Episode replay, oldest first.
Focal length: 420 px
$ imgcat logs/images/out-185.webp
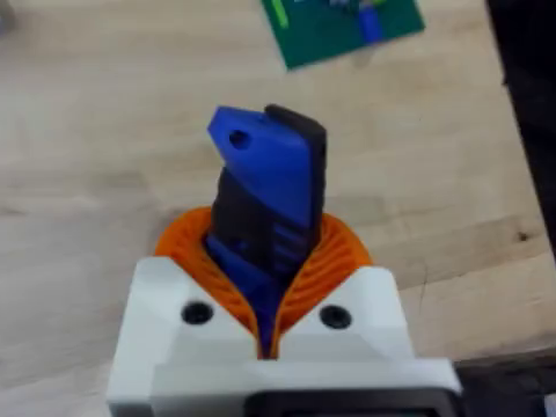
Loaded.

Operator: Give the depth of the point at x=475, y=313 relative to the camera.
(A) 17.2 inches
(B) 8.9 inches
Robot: A
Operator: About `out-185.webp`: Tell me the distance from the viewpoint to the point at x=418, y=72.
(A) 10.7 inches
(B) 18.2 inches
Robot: B
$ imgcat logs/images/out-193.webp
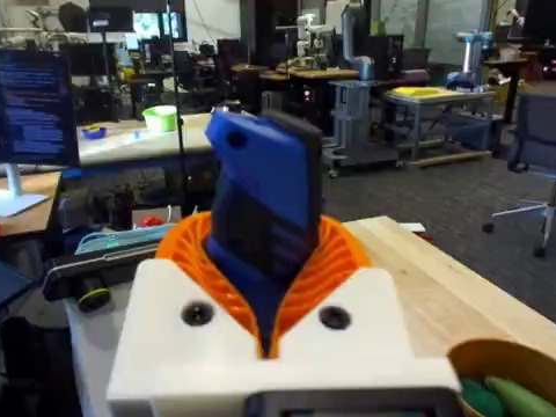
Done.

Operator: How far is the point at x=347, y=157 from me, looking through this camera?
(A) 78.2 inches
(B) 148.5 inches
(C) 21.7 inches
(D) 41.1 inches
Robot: B
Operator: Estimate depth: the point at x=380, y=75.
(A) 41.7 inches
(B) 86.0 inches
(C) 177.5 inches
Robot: C
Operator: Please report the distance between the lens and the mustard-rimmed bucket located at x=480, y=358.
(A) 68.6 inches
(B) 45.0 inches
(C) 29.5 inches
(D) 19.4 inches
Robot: D
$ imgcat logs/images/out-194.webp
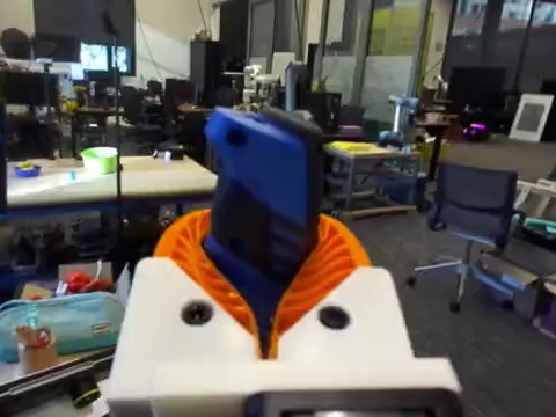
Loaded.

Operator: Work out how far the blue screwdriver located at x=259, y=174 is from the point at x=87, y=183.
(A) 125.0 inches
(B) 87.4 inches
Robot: B
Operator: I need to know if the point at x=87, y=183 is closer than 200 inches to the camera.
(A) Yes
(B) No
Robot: A
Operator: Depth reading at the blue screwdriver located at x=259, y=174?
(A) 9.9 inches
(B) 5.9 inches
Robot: B
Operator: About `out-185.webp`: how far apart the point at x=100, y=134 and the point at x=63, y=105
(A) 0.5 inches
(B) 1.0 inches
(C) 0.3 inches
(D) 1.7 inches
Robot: D
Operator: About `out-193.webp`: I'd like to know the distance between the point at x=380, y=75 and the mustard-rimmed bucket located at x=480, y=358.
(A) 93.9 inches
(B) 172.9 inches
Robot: B
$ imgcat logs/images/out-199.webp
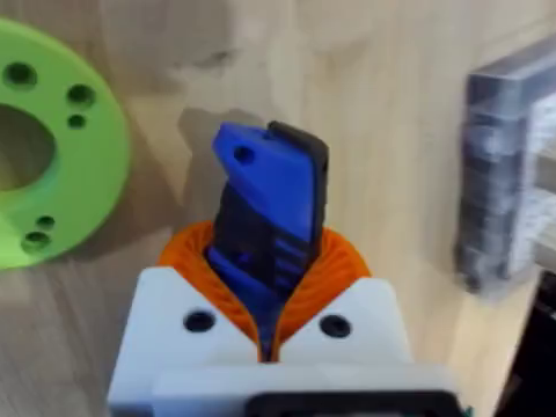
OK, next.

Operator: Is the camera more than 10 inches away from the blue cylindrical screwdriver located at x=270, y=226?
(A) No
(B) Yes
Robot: A
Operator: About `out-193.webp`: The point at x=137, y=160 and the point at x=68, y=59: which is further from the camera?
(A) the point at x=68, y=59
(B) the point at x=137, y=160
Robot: B
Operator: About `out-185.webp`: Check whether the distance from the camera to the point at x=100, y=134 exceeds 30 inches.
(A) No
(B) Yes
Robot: A
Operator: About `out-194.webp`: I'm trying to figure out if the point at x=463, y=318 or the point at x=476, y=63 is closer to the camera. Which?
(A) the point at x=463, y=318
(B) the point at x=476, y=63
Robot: A
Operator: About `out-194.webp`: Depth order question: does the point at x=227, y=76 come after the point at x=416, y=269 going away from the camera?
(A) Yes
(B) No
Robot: A
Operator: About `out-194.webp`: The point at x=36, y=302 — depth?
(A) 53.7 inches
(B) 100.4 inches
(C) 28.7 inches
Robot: C
